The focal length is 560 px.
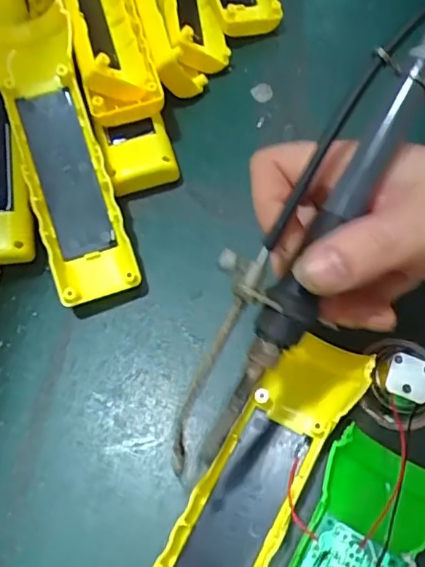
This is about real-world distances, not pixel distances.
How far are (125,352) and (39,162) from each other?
114 millimetres

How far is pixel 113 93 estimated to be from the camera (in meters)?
0.31

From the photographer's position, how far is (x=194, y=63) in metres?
0.36

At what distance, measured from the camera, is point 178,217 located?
32.9 centimetres

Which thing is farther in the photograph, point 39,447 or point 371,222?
point 39,447

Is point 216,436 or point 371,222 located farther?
point 216,436

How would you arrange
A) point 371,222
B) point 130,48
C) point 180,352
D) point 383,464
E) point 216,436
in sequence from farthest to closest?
point 130,48
point 180,352
point 383,464
point 216,436
point 371,222

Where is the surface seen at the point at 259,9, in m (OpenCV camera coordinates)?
(0.033, -0.189, 0.378)

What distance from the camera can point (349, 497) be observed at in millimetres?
258

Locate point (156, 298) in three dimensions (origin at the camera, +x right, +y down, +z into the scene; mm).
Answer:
(-31, 8, 308)

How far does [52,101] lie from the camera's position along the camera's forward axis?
31.2 cm

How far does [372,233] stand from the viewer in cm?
19.2

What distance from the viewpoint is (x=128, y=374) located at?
0.29 metres

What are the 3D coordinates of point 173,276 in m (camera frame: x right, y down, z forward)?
(-0.022, -0.004, 0.313)

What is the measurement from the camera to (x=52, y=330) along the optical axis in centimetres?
30.5

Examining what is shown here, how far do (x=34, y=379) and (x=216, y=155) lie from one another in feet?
0.54

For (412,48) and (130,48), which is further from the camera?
(130,48)

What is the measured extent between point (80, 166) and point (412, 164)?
0.585ft

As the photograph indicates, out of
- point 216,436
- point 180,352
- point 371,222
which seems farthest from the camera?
point 180,352

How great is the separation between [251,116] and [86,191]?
0.12 metres

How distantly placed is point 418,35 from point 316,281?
0.320 ft

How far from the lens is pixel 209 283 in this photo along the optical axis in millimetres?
312

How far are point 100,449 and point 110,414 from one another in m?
0.02
